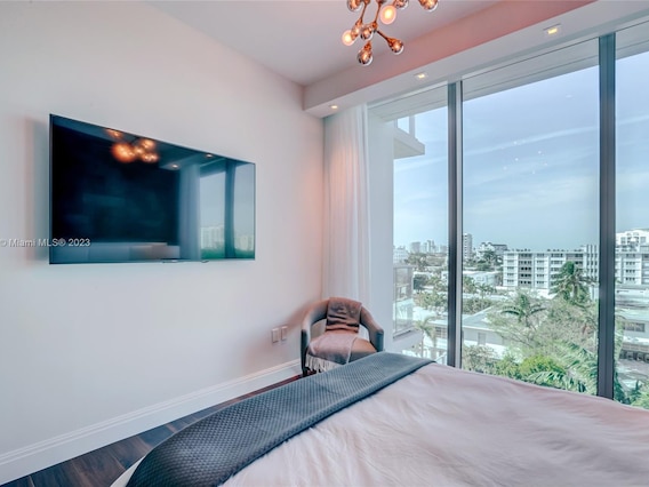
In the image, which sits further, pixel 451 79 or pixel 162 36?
pixel 451 79

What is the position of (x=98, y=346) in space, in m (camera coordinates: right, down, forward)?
(-1.39, 0.64, 1.99)

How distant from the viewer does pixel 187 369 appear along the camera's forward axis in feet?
7.95

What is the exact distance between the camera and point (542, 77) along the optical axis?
8.88ft

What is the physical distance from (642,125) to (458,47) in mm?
1319

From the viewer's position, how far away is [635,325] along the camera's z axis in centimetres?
233

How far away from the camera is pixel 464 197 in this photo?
118 inches

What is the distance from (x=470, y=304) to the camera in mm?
2954

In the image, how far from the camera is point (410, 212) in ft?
11.0

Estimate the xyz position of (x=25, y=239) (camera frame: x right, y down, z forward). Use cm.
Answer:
(-162, -2, 174)

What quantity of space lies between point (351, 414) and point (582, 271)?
2.20 m

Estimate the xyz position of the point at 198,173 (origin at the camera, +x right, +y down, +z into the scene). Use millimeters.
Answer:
(-926, -514, 2395)

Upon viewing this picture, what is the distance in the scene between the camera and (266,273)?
3.03 metres

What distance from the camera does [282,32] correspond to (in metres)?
2.55

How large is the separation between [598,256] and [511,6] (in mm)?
1790

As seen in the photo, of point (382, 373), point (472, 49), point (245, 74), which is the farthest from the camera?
point (245, 74)

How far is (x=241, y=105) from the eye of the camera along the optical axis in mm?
2821

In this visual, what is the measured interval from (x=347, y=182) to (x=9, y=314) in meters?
2.70

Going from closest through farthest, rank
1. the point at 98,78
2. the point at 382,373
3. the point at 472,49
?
the point at 382,373, the point at 98,78, the point at 472,49

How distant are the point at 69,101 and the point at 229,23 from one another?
1.24 metres

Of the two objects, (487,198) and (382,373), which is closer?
(382,373)

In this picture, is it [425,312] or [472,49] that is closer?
[472,49]

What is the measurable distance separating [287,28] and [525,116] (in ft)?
6.57
